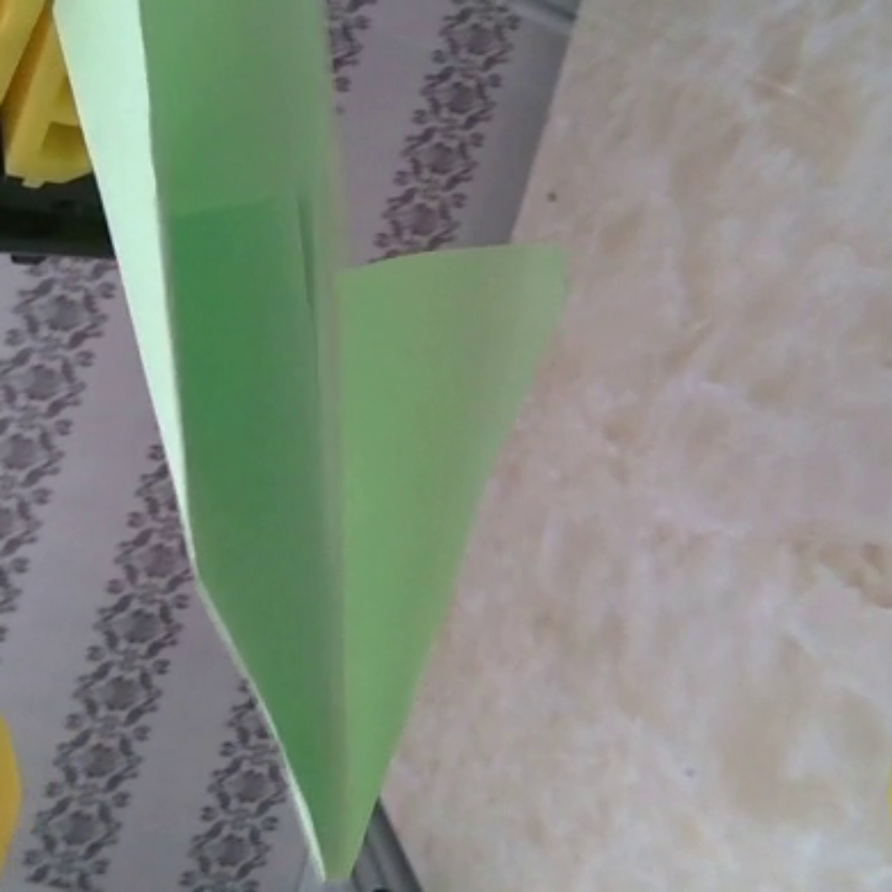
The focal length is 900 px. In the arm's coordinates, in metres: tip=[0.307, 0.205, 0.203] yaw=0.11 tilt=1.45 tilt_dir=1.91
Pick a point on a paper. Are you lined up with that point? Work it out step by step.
Paper: pixel (401, 415)
Going straight down, the gripper lands: right of the picture
Offset right in the picture ≈ 0.002 m
Offset up in the picture ≈ 0.046 m
Picture right, in the arm's axes = (cos(yaw), sin(yaw)) = (cos(0.11), sin(0.11)) = (0.994, 0.110)
Picture up, in the arm's axes = (-sin(yaw), cos(yaw)) = (-0.110, 0.994)
Move = offset right × picture right + offset up × picture up = 0.002 × (0.994, 0.110) + 0.046 × (-0.110, 0.994) = (-0.003, 0.046) m
Target = tip + move = (0.307, 0.205) + (-0.003, 0.046) = (0.304, 0.251) m
Length of the move = √((-0.003)² + 0.046²) = 0.046 m
Lined up (within 0.02 m)? 0.046 ≥ 0.02, so no
